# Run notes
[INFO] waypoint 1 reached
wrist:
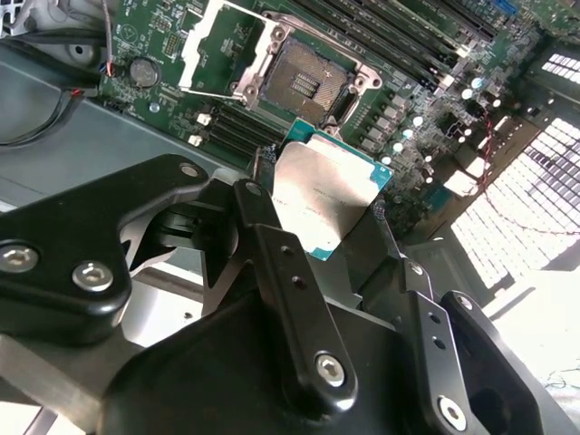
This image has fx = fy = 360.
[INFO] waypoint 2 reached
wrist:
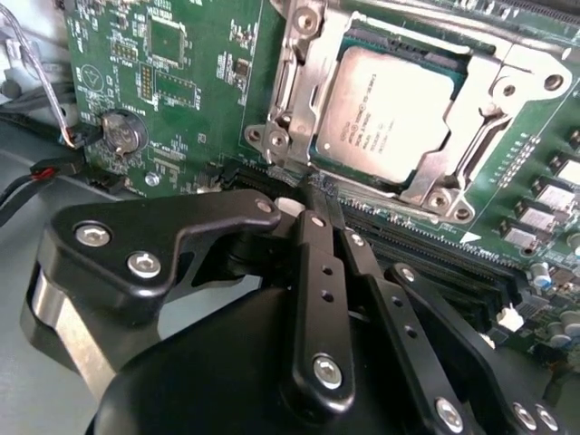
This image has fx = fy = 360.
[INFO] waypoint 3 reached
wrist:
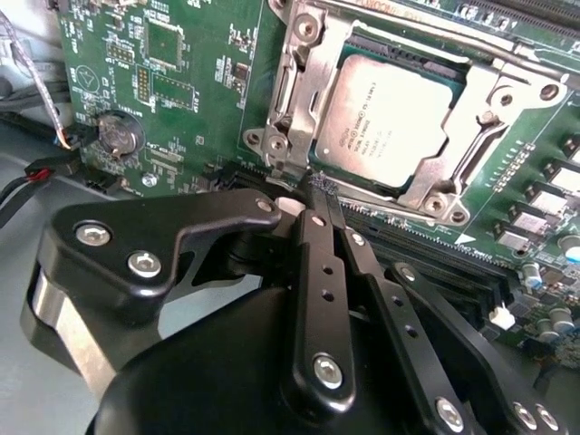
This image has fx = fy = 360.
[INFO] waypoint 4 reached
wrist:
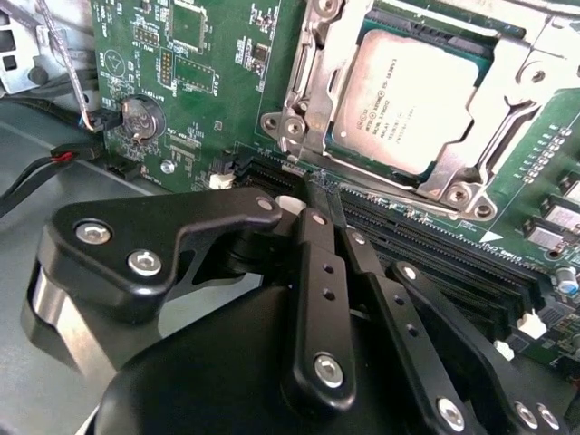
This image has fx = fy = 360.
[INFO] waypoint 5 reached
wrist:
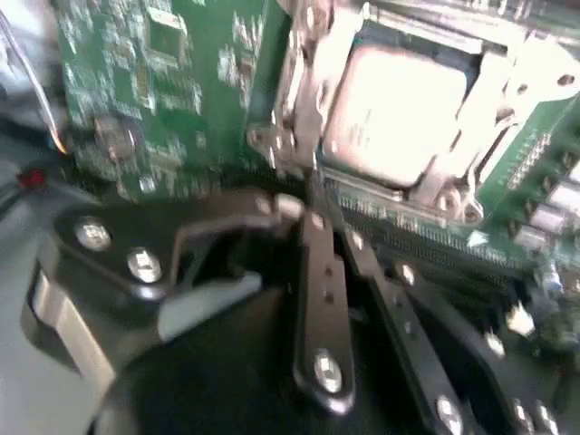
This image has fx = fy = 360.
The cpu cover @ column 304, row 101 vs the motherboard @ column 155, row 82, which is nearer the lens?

the cpu cover

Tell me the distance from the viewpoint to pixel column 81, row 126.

~0.178 m

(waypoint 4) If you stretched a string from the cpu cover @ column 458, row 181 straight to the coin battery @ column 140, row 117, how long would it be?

~0.147 m

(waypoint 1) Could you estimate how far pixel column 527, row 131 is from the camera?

~0.272 m

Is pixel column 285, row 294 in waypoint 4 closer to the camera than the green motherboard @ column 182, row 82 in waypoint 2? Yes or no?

yes

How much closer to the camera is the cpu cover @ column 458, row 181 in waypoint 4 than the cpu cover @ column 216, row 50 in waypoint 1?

0.132 m

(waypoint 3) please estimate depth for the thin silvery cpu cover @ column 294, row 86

~0.133 m

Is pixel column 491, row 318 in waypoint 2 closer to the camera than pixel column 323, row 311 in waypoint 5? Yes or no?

no

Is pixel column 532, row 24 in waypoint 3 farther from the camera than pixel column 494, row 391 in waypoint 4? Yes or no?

yes

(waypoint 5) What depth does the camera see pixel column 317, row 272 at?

~0.091 m

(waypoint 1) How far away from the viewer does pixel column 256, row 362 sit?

~0.065 m

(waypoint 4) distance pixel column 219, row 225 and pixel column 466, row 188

~0.093 m

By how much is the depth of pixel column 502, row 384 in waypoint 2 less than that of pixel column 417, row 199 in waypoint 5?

0.058 m

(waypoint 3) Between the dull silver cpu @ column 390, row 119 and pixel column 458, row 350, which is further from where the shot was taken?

the dull silver cpu @ column 390, row 119

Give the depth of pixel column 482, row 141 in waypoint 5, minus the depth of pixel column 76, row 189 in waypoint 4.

-0.068 m

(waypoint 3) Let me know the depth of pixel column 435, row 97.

~0.120 m

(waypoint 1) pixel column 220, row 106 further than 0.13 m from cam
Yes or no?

yes

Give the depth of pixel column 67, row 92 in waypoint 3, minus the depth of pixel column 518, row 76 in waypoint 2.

0.078 m

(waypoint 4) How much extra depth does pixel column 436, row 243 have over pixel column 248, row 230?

~0.049 m

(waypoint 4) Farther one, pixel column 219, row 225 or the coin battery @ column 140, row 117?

the coin battery @ column 140, row 117

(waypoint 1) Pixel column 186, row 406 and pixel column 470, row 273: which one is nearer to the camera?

pixel column 186, row 406

